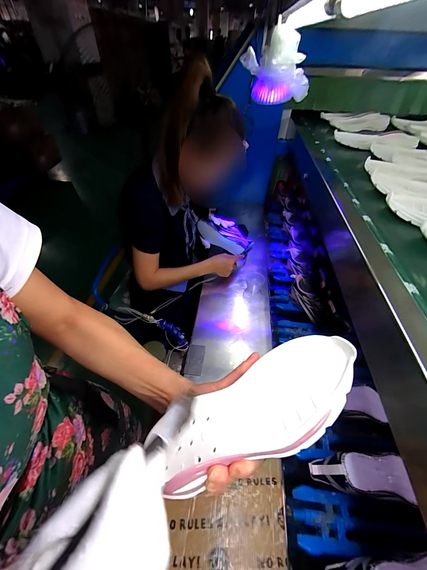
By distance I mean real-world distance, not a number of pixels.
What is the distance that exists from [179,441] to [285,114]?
126.8 centimetres

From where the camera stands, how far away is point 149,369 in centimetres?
31.7

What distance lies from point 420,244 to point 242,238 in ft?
1.870

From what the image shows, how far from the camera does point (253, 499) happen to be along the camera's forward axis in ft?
1.438

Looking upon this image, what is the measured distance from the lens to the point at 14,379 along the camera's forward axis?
189 mm

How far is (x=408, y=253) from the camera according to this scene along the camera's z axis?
391mm

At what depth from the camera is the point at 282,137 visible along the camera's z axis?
106.2cm

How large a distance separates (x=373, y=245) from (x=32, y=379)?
74.5 centimetres

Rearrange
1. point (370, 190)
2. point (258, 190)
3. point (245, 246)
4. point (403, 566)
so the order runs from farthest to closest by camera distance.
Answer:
point (258, 190) → point (245, 246) → point (370, 190) → point (403, 566)

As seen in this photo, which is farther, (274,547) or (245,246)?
(245,246)

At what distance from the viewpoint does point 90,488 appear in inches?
6.74

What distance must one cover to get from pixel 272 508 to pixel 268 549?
0.170 feet

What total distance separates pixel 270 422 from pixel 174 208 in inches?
24.61

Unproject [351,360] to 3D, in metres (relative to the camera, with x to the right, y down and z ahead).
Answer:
(0.130, 0.071, 0.219)

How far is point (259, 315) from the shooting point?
73.0 centimetres

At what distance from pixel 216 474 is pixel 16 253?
0.283 m

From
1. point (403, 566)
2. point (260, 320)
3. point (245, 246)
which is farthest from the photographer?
point (245, 246)

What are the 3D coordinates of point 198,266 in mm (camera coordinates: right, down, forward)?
(-47, -59, 753)

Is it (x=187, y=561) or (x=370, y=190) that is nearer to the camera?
(x=187, y=561)

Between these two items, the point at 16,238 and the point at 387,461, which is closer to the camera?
the point at 16,238

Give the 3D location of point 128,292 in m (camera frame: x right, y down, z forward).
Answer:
(-0.390, 0.035, 1.072)

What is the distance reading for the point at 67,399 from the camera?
0.337m

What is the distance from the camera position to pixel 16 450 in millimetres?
190
